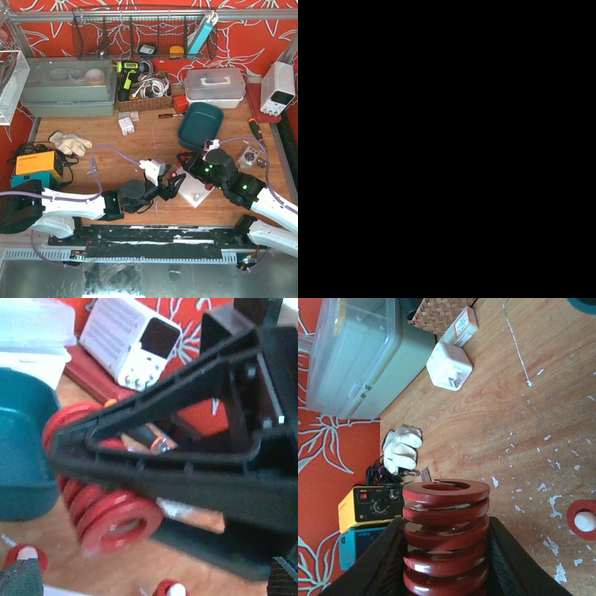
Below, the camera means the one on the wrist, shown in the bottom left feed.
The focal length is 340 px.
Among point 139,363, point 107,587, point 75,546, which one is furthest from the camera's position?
point 139,363

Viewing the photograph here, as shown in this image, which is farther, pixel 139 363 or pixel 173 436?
pixel 173 436

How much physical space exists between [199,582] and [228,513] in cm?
32.6

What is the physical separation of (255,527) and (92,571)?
25.5cm

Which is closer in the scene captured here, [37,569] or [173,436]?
[37,569]

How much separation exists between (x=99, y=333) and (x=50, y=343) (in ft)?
0.581

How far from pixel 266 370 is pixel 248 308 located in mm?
68

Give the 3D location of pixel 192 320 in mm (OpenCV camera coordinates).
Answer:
(89, -257, 697)

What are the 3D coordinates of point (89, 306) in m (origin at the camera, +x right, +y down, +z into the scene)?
(-0.136, -0.323, 0.787)

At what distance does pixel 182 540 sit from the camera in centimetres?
12.5

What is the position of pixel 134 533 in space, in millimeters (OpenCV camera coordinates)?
(-5, 30, 117)

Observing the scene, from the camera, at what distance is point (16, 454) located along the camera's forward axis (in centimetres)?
43.7

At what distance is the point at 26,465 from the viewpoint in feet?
1.400

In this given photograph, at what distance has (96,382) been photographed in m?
0.657

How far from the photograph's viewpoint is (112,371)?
66.1cm

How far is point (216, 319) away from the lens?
0.532 ft

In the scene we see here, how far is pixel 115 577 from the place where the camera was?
1.132 ft

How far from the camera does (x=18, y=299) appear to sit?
50.4 centimetres

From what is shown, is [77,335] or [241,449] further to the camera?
[77,335]

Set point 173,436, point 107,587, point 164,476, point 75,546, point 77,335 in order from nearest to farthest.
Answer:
point 164,476
point 107,587
point 75,546
point 173,436
point 77,335

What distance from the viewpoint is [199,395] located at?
0.385 feet

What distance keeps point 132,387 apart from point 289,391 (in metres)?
0.590
